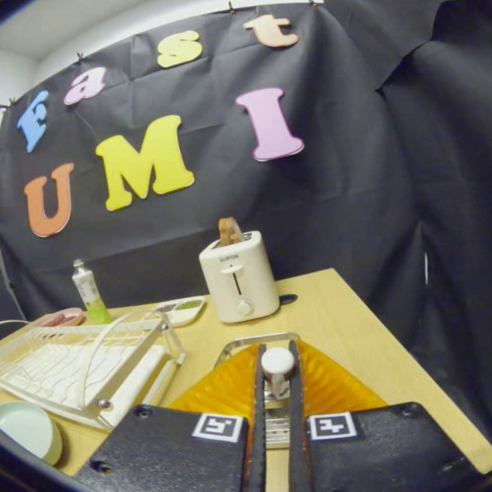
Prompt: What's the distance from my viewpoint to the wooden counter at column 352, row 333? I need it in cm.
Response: 33.2

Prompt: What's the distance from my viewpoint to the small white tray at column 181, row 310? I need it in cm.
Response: 56.2

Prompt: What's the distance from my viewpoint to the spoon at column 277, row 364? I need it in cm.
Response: 10.7

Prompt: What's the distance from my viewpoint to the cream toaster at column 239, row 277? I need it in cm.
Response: 44.7

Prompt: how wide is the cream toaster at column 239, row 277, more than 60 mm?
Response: yes

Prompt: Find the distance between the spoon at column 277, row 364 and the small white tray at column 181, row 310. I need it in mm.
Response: 522

